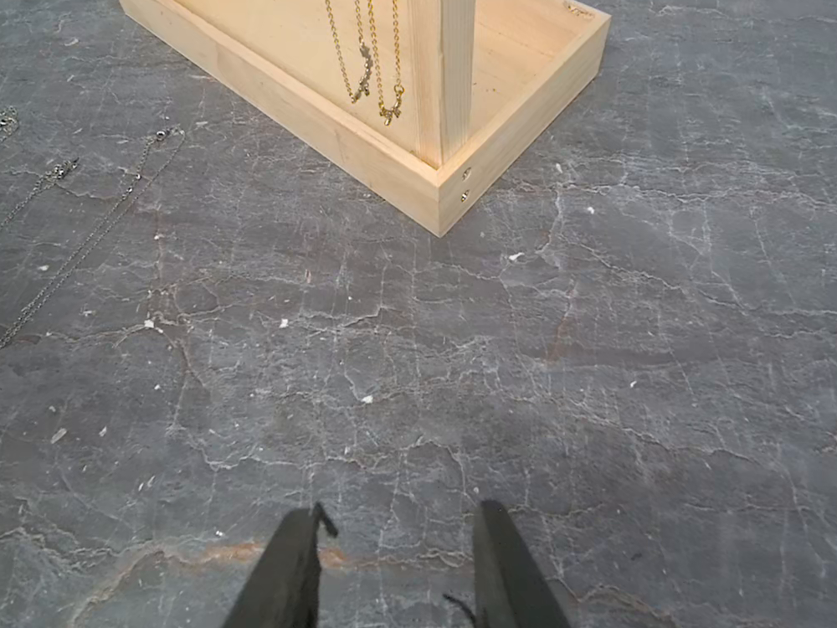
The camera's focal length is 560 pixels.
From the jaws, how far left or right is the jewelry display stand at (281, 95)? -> left: 6.7 centimeters
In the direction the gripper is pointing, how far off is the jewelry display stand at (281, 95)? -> about 25.5 centimeters
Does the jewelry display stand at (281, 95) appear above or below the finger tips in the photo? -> above
